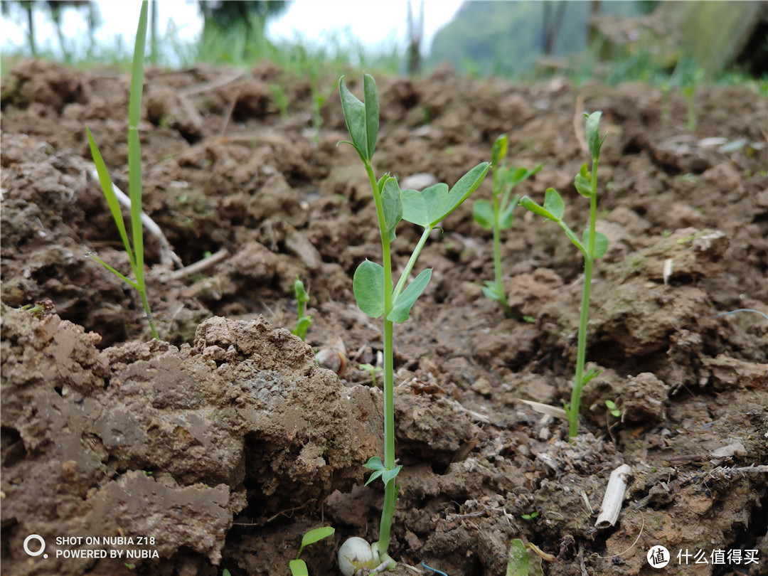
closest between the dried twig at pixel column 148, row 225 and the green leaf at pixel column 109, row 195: The green leaf
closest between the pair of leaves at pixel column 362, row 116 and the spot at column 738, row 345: The pair of leaves at pixel column 362, row 116
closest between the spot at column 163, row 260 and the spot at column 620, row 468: The spot at column 620, row 468
